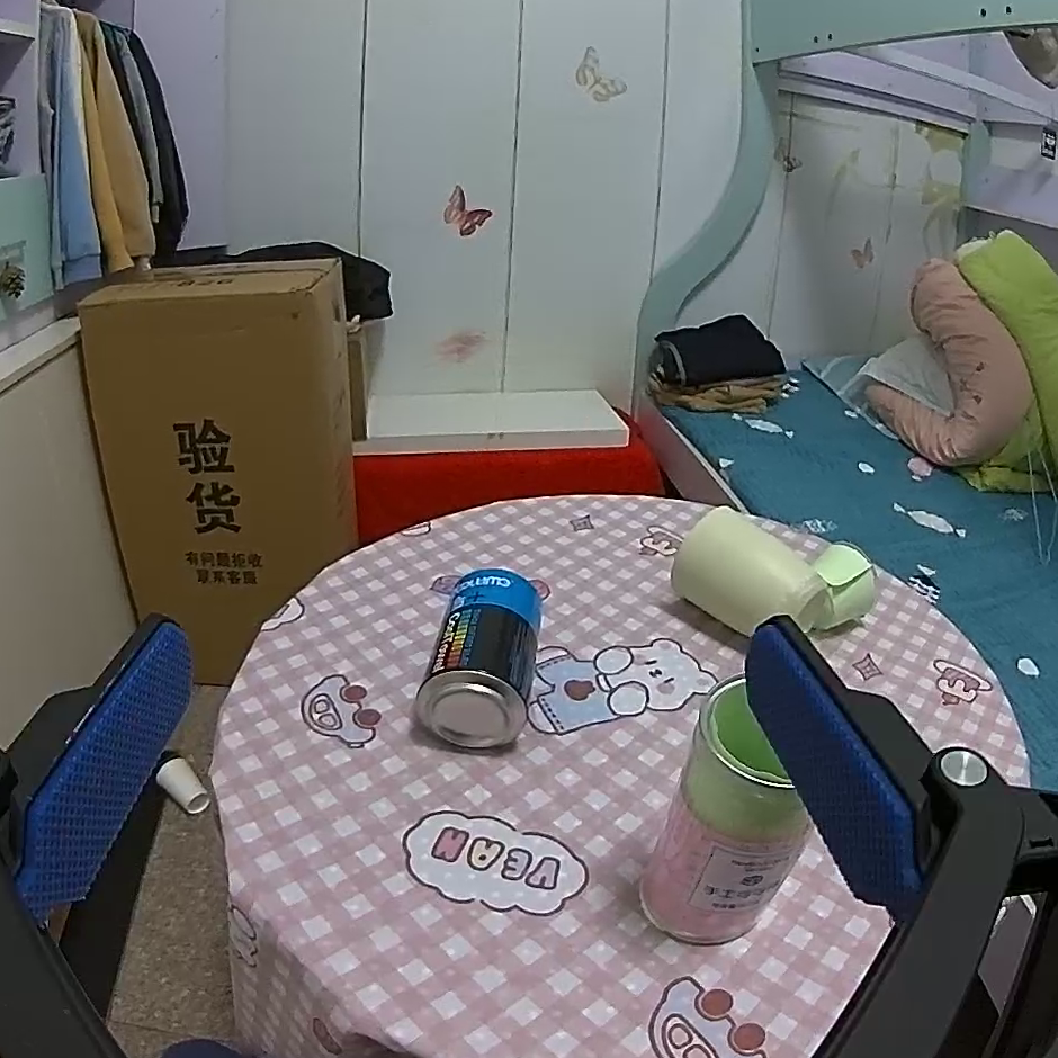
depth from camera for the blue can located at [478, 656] Approximately 386 millimetres.
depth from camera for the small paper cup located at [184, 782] Approximately 1126 millimetres.
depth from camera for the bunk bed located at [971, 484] Approximately 1307 millimetres.
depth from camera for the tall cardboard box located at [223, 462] Approximately 1191 millimetres.
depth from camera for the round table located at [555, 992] Approximately 240 millimetres.
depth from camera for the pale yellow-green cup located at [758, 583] Approximately 458 millimetres.
